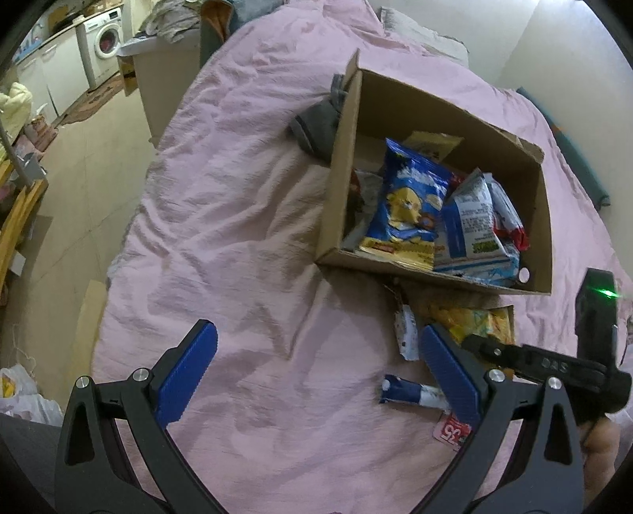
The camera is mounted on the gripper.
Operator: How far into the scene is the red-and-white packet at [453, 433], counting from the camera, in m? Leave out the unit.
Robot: 0.173
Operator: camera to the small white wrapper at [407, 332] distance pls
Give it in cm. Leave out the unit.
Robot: 20.6
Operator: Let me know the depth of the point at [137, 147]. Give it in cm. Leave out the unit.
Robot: 86.9
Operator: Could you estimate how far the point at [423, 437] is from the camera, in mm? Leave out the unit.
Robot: 171
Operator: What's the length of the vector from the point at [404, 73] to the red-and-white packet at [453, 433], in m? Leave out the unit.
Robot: 0.886
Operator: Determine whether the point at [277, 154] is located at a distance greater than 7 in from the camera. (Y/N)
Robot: Y
